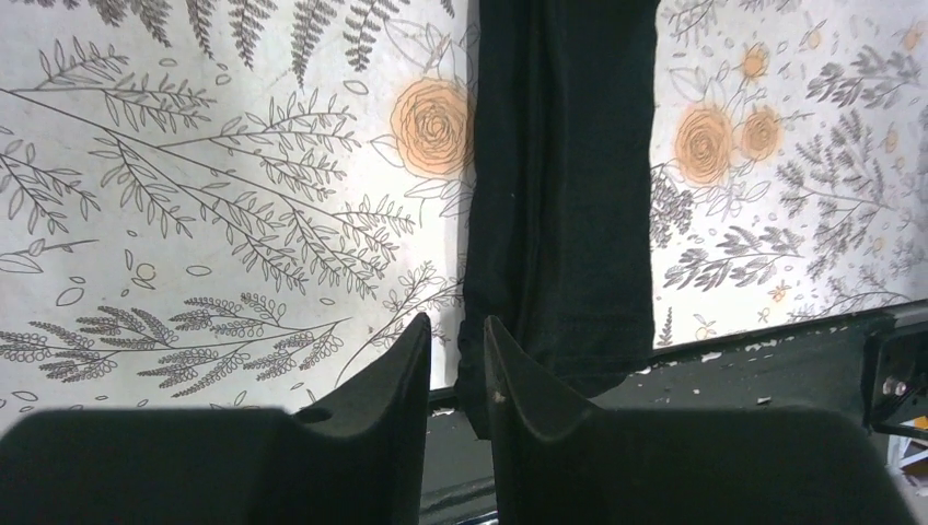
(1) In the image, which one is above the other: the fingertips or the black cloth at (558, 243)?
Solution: the black cloth at (558, 243)
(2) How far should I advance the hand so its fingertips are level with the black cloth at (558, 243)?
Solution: 2.1 inches
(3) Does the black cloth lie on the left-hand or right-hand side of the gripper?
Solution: right
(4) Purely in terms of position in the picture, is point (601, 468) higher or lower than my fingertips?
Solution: lower
